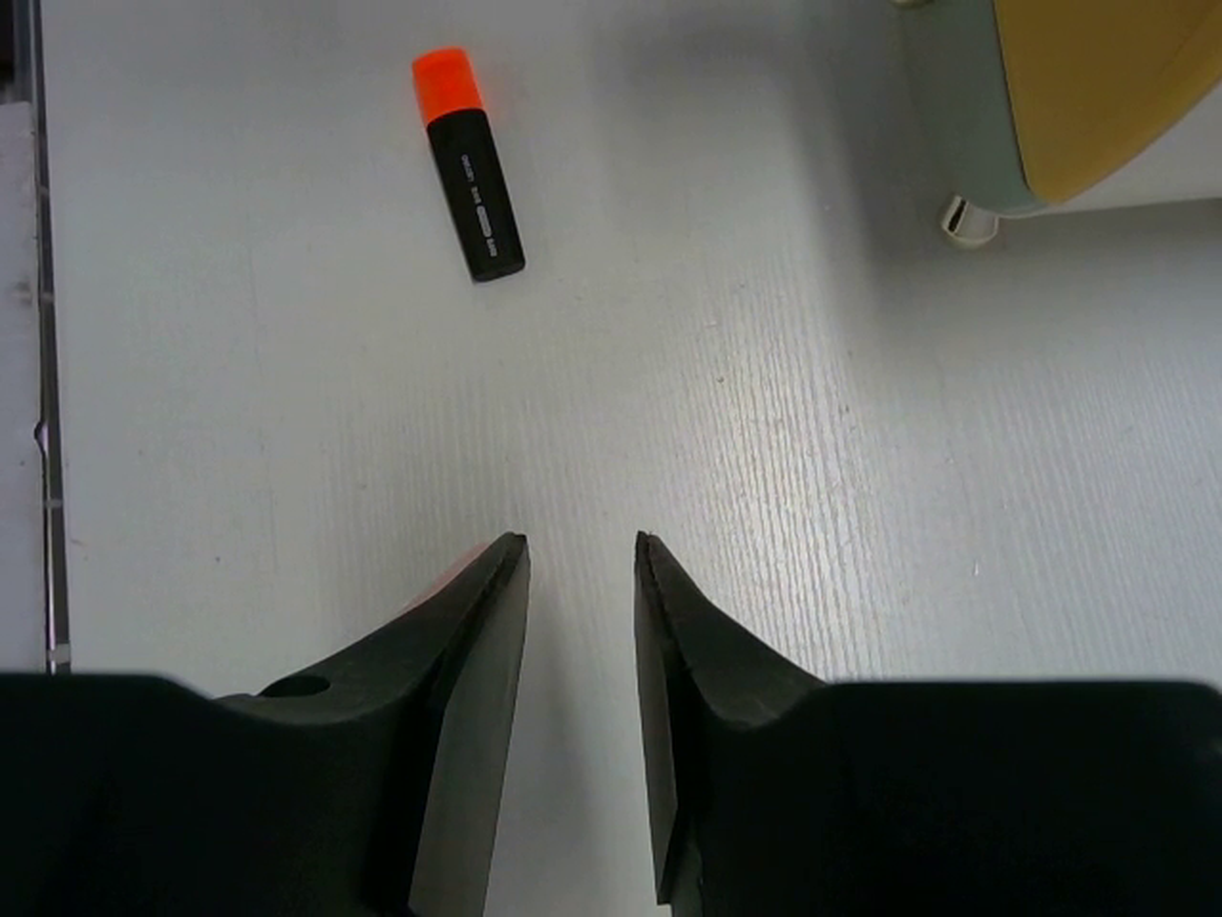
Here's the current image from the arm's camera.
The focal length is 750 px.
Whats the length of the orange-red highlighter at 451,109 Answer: 10.5 centimetres
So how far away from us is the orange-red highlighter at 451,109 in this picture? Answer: 32.3 centimetres
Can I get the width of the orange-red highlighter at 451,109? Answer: 2.6 centimetres
